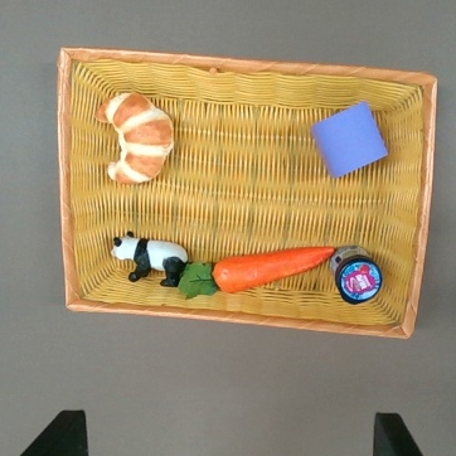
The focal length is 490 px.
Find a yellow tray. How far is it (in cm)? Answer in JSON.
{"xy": [76, 190], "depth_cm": 55.3}
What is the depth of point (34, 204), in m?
0.598
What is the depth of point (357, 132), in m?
0.499
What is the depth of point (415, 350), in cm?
61.4
